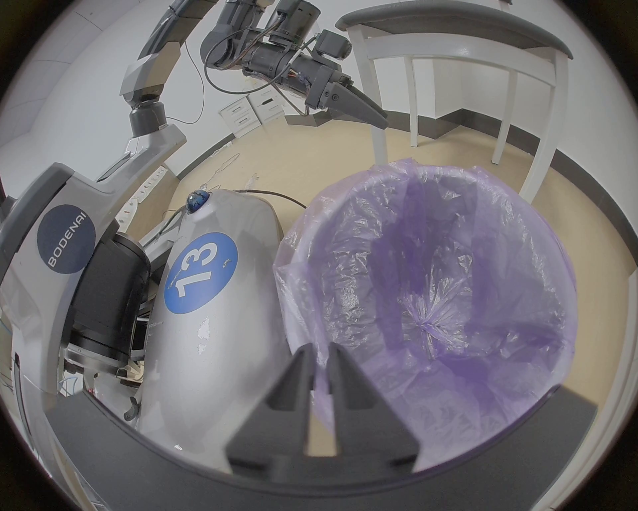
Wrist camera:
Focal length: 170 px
1. Quick one: the spot at pixel (x=185, y=176) nearer the lens than the spot at pixel (x=409, y=201)?
no
2. How far back from the lens is the spot at pixel (x=472, y=216) in cm? Answer in a sentence.
That's 13.2 centimeters.
3. So how far away from us is the spot at pixel (x=441, y=132) in this picture in cm? Answer in a sentence.
The depth is 55.4 centimeters.
4. What's the spatial distance between the spot at pixel (x=472, y=216) and the spot at pixel (x=441, y=132) in cm? Answer in a sentence.
The distance is about 76.5 centimeters.
